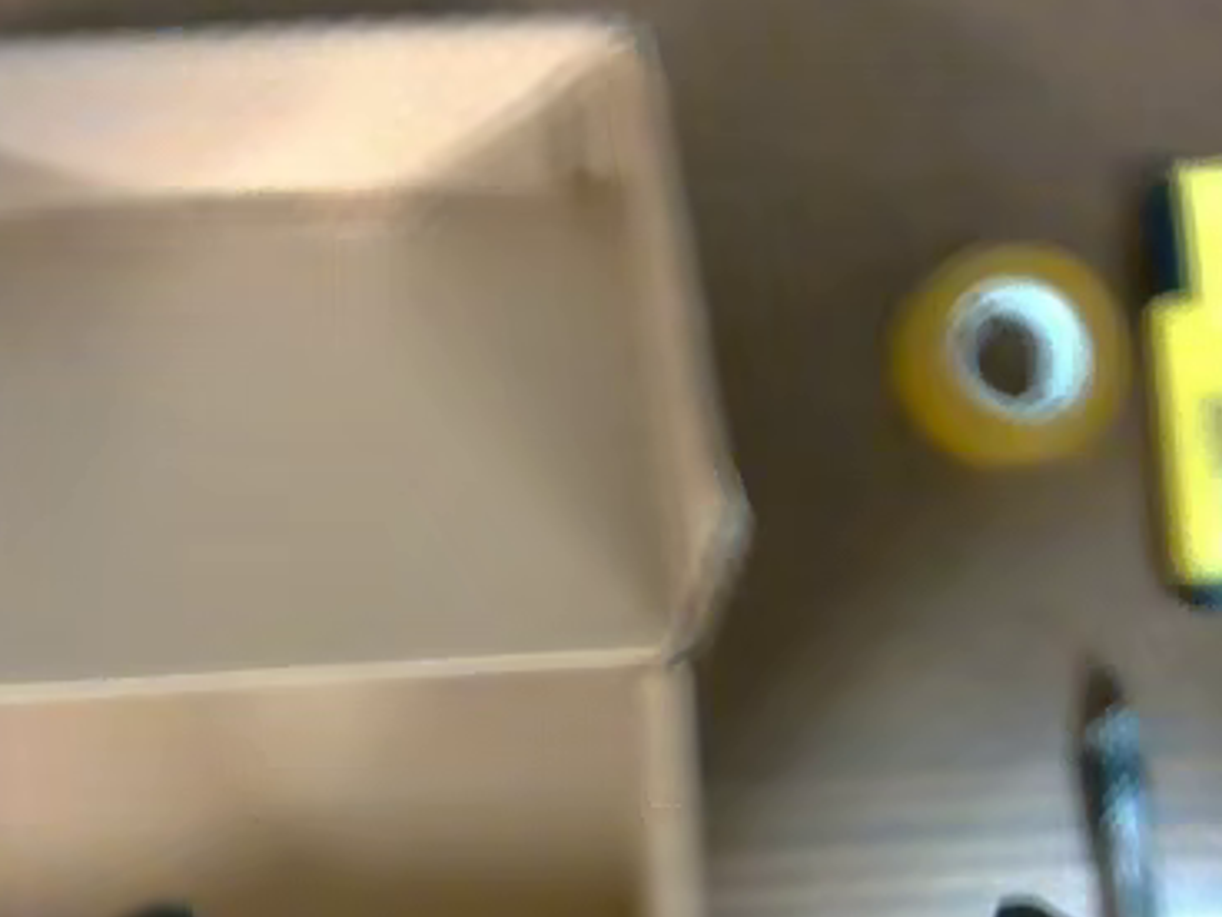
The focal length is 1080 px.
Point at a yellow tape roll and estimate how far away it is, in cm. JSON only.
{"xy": [1011, 357], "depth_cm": 29.7}
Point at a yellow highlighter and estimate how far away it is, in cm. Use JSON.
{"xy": [1217, 433], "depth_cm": 28.4}
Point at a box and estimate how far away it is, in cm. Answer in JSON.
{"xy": [147, 516], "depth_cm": 21.5}
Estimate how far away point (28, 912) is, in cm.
29.7
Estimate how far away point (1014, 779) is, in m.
0.300
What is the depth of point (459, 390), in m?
0.230
